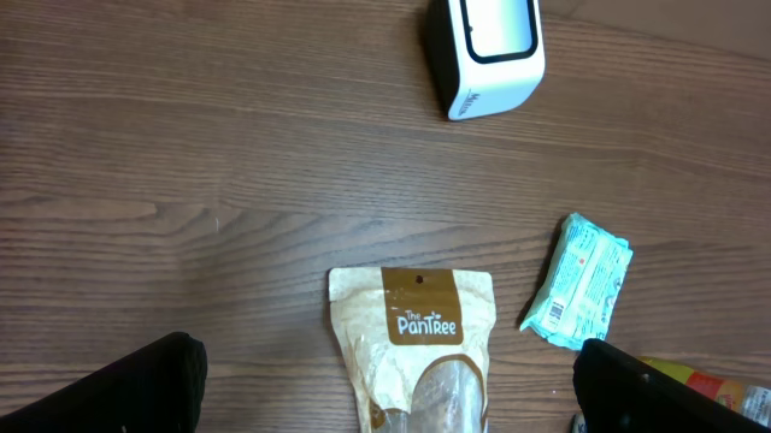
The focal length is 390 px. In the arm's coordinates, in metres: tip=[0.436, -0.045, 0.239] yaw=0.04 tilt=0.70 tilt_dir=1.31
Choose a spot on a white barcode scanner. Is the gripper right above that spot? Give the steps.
White barcode scanner: at (483, 36)
Going straight down, the gripper lands at: (312, 315)
Offset right in the picture: about 0.125 m
Offset up in the picture: about 0.234 m
Picture right, in the arm's axes = (cos(yaw), sin(yaw)) = (cos(0.04), sin(0.04)) = (0.999, 0.040)
Picture up, in the arm's axes = (-sin(yaw), cos(yaw)) = (-0.040, 0.999)
Move = offset right * picture right + offset up * picture up = 0.125 * (0.999, 0.040) + 0.234 * (-0.040, 0.999) = (0.116, 0.239) m
Target = tip + move = (0.436, -0.045) + (0.116, 0.239) = (0.552, 0.194) m
Distance to move = sqrt(0.116^2 + 0.239^2) = 0.266 m
Lined up (within 0.02 m)? 0.266 >= 0.02, so no
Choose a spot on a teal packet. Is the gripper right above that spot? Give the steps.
Teal packet: at (571, 310)
Going straight down, the gripper lands at: (312, 315)
Offset right in the picture: about 0.232 m
Offset up in the picture: about 0.006 m
Picture right, in the arm's axes = (cos(yaw), sin(yaw)) = (cos(0.04), sin(0.04)) = (0.999, 0.040)
Picture up, in the arm's axes = (-sin(yaw), cos(yaw)) = (-0.040, 0.999)
Move = offset right * picture right + offset up * picture up = 0.232 * (0.999, 0.040) + 0.006 * (-0.040, 0.999) = (0.232, 0.015) m
Target = tip + move = (0.436, -0.045) + (0.232, 0.015) = (0.668, -0.030) m
Distance to move = sqrt(0.232^2 + 0.015^2) = 0.232 m
Lined up (within 0.02 m)? 0.232 >= 0.02, so no
